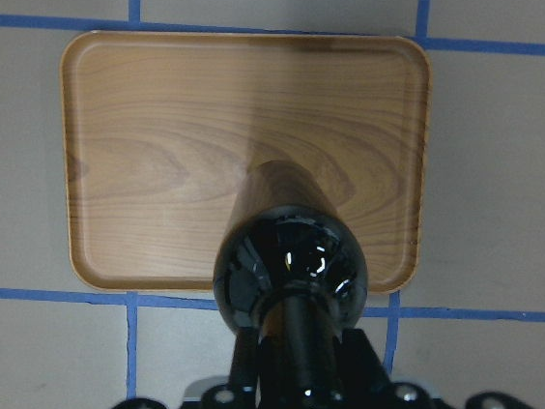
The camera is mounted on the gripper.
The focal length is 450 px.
Question: Where along the depth axis is the spot at column 297, row 37, counting from the camera (centimeters)? Roughly is fine. Digits only.
Answer: 37

Question: I wonder if the spot at column 513, row 285 is further away from the camera than the spot at column 275, row 266.
Answer: yes

Question: Distance of the spot at column 513, row 285 relative to the spot at column 60, row 210 (centimeters)? Roughly is fine. Digits only.
Answer: 42

Question: Estimate the camera's range to the spot at column 60, row 210. Give it in centimeters. Roughly is fine. Digits only.
Answer: 40

